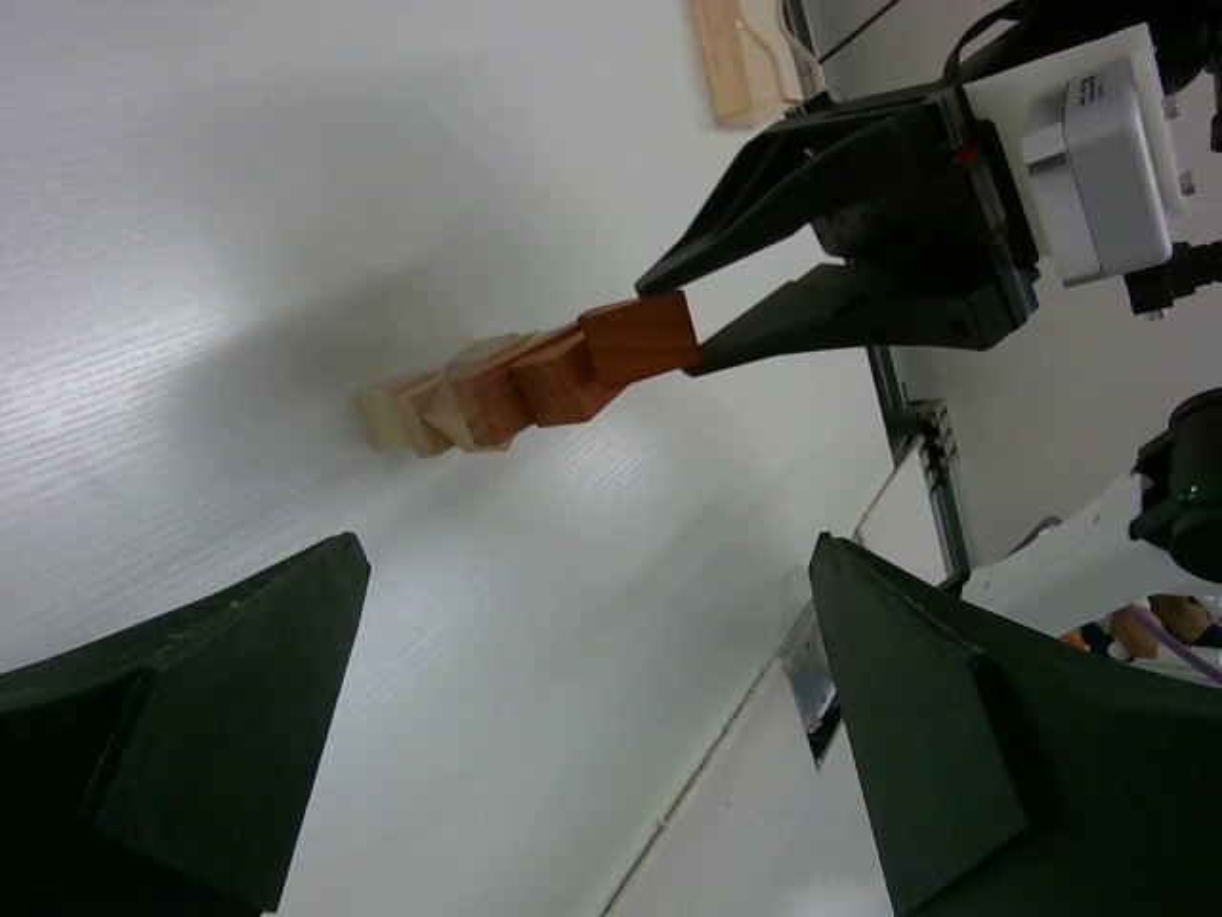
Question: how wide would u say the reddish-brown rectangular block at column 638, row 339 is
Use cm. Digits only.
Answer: 4.1

